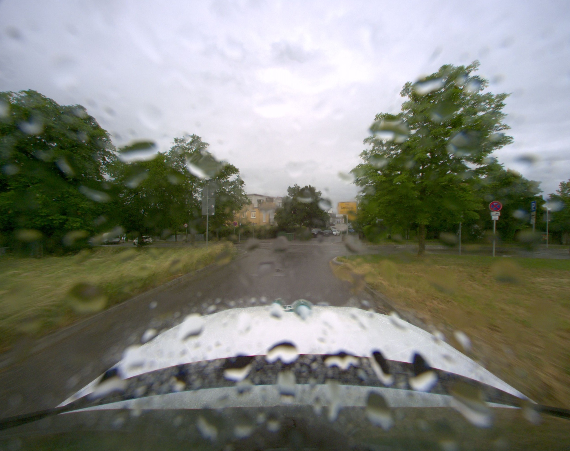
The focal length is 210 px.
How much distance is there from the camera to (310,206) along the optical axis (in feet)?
112

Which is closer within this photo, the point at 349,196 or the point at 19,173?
the point at 19,173

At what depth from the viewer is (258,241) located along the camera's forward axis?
1132 inches

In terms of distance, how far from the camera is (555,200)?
23804 millimetres

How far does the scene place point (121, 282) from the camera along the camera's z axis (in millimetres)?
4329

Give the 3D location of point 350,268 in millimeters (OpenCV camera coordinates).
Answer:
(2039, 1432, 7055)

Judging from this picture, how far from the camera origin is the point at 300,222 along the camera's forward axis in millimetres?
33377

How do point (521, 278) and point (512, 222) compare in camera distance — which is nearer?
point (521, 278)

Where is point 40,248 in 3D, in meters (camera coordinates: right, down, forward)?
(-16.14, 1.56, 13.85)

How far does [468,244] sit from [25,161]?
33.4 metres

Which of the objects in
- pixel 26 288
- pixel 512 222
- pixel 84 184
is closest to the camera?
pixel 26 288

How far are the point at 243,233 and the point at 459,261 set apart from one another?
29.6 m

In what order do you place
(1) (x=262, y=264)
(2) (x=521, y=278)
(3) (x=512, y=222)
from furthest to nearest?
(3) (x=512, y=222)
(1) (x=262, y=264)
(2) (x=521, y=278)

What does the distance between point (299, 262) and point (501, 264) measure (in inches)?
316

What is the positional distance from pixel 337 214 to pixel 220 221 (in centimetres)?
1106

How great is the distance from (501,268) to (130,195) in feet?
87.1

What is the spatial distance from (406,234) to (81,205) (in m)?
32.2

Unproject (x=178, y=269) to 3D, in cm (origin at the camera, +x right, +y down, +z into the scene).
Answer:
(-334, 136, 647)

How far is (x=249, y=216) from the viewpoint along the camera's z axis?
42.3 meters

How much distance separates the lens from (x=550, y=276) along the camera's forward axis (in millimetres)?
6361

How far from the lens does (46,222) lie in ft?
40.8

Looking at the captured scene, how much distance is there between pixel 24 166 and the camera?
13.2 meters

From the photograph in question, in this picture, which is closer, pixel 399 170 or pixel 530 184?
pixel 399 170
